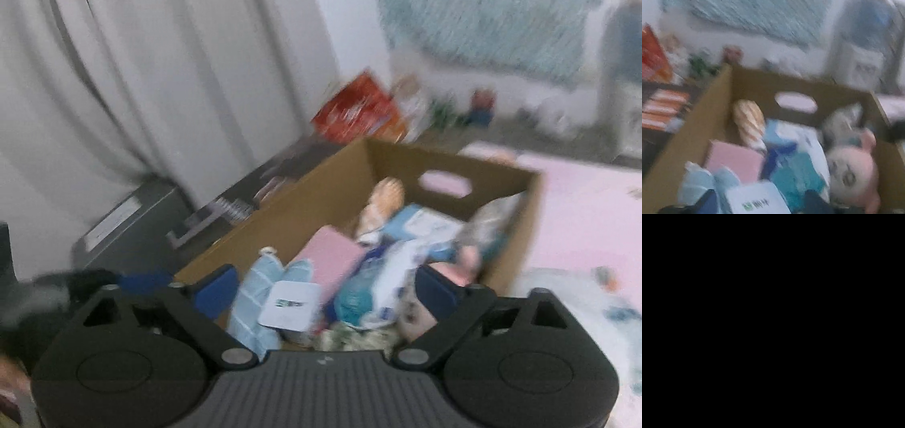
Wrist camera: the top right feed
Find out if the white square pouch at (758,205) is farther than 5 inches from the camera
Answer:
Yes
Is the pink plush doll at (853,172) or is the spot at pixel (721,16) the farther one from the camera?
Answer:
The spot at pixel (721,16)
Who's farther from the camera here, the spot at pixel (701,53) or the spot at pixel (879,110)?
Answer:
The spot at pixel (701,53)
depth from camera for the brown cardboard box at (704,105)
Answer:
Around 13.5 inches
